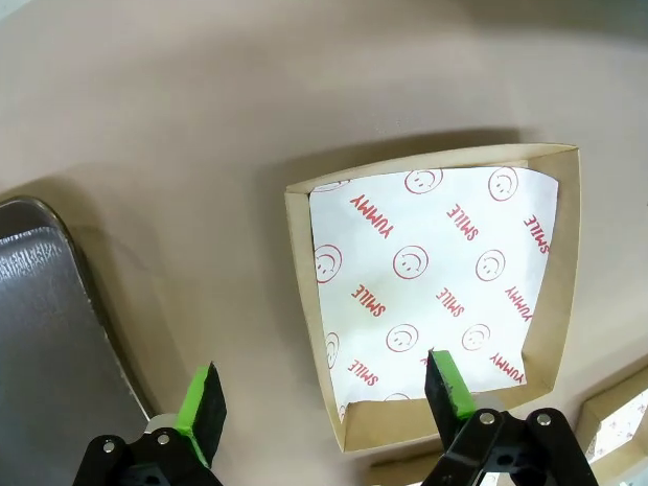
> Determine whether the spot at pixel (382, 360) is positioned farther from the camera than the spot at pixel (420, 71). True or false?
True.
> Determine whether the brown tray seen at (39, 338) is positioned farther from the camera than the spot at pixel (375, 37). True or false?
True.
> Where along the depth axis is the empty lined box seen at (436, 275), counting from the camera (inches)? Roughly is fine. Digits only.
7
